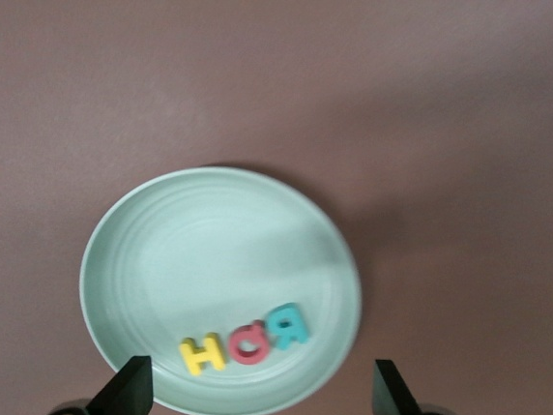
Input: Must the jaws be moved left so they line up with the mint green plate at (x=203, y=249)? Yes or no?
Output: Yes.
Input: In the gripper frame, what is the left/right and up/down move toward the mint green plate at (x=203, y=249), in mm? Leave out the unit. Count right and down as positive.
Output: (-52, -43)
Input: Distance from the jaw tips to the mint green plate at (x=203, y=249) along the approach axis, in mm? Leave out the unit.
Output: 119
